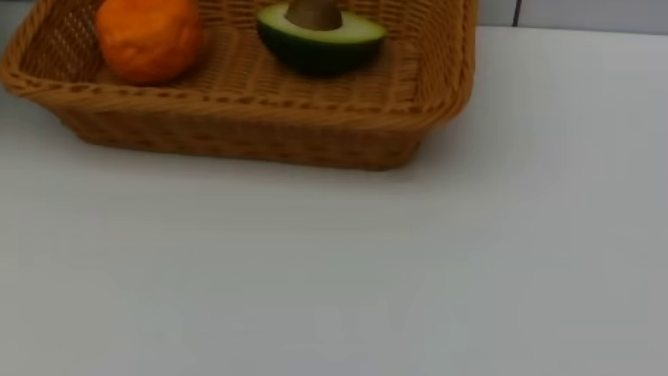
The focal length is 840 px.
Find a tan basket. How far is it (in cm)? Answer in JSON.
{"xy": [234, 137], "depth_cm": 53.6}
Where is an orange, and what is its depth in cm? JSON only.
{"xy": [151, 33], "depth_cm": 56.3}
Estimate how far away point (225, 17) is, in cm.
65.4
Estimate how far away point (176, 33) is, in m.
0.57
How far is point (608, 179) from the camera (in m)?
0.54
